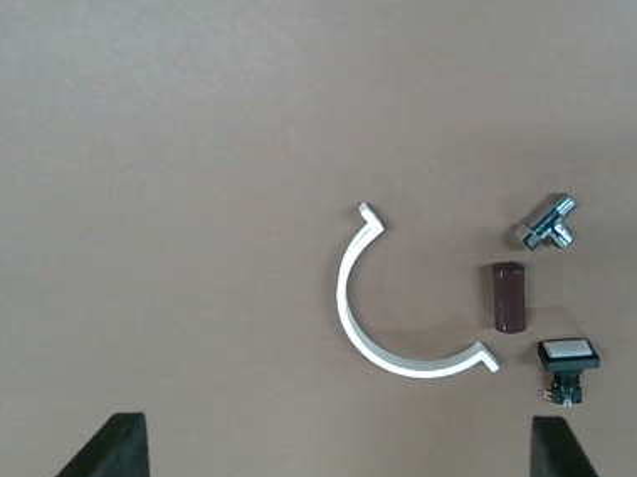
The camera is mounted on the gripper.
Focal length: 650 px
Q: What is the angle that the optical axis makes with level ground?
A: 75 deg
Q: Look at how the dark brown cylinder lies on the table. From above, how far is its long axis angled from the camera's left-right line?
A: 87 deg
